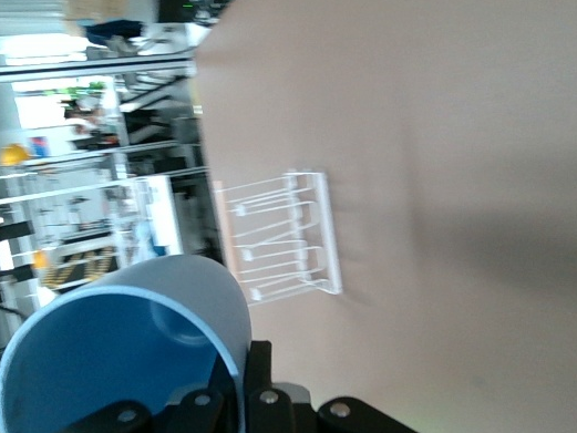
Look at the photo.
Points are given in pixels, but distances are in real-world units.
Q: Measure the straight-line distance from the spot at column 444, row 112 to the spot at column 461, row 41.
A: Roughly 7.8 cm.
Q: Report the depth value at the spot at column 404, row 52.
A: Depth: 52.9 cm.
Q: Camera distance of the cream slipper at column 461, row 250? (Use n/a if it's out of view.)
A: n/a
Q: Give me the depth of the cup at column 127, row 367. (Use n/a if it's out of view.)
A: That's 19.5 cm.
